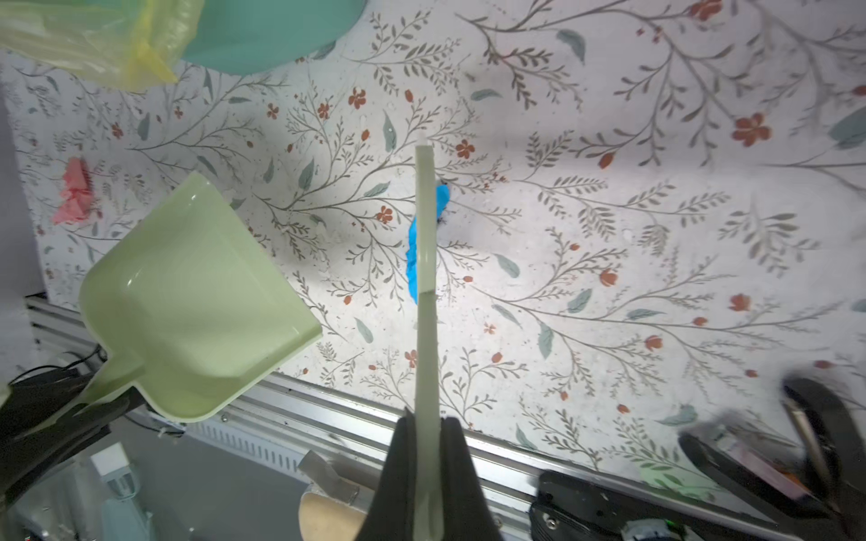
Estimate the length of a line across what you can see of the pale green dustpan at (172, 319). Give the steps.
Physical size ~ 14.0 cm
Edge pixels: (90, 382), (263, 250)
Size in pixels = sqrt((263 - 90)**2 + (382 - 250)**2) = 218 px
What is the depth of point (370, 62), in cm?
25.4
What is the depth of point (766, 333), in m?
0.205
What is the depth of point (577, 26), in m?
0.205
